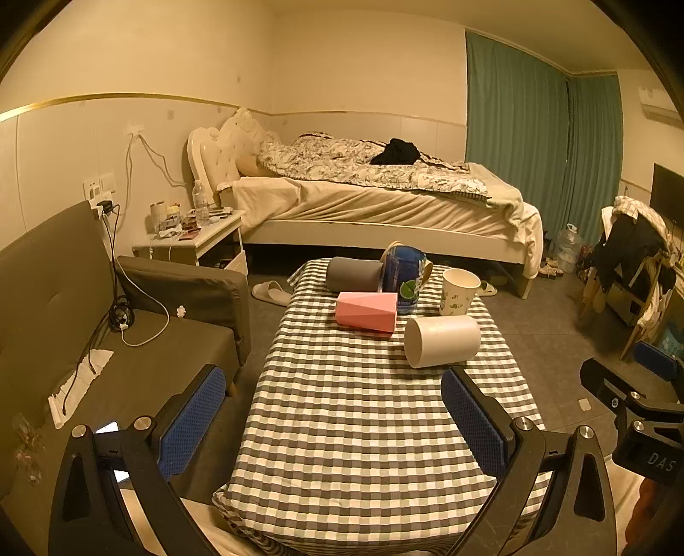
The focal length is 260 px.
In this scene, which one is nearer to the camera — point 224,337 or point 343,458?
point 343,458

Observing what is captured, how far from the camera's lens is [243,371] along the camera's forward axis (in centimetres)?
96.3

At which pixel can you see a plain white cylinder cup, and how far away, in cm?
(443,341), 32.5 cm

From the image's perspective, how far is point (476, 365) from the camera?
1.153ft

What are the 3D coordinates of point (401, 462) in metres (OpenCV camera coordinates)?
(0.076, 0.185, 0.236)

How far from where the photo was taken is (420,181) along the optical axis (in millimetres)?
1242

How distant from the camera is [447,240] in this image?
1.310 metres

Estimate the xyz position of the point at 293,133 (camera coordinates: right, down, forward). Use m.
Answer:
(-0.413, -1.700, 2.414)

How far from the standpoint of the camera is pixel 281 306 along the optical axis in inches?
53.12

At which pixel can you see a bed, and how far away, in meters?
(385, 201), 1.278 meters

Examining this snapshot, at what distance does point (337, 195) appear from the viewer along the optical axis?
1.298 m

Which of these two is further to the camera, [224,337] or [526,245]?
[526,245]

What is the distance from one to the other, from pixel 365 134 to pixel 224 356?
8.336ft

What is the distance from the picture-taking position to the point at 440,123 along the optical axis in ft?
7.129

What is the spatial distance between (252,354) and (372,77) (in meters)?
2.752

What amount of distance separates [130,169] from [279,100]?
208.9 cm

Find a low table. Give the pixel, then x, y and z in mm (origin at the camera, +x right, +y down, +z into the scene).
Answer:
(342, 449), at (11, 173, 254)

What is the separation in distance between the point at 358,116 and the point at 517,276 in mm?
2124

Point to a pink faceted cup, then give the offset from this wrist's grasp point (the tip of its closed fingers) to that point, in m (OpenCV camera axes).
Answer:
(367, 311), offset (0.053, -0.006, 0.270)

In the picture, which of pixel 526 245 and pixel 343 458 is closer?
pixel 343 458

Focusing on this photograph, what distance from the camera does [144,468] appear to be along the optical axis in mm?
44
